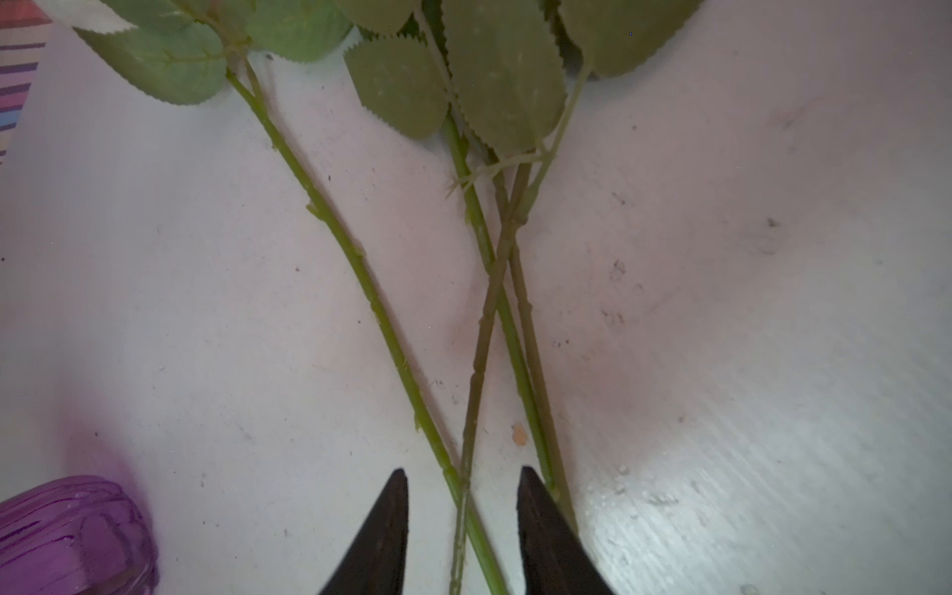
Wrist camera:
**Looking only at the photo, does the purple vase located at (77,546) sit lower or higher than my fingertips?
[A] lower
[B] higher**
A

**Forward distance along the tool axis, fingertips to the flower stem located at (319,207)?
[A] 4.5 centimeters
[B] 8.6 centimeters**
B

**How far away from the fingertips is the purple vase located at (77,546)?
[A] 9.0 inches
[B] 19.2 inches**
A

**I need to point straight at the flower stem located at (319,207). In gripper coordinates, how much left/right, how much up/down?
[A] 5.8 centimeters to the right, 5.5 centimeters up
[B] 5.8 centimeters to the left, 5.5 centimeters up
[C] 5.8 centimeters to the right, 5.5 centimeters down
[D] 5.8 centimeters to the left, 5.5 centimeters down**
B

